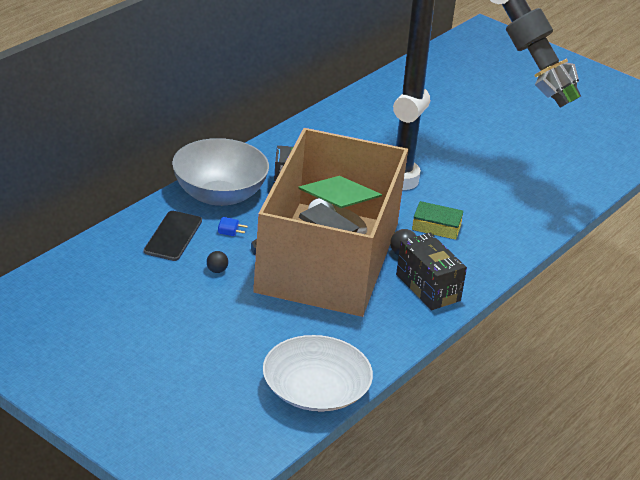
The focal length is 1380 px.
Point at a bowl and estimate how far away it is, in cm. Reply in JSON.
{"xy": [317, 372], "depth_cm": 227.3}
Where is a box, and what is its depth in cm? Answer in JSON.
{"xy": [431, 271], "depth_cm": 240.3}
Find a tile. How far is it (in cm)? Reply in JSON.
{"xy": [340, 191], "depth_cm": 251.1}
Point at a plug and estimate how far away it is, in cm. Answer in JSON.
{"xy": [230, 226], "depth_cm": 255.8}
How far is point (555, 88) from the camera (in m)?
2.471
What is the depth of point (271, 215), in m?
2.338
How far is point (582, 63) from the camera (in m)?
3.242
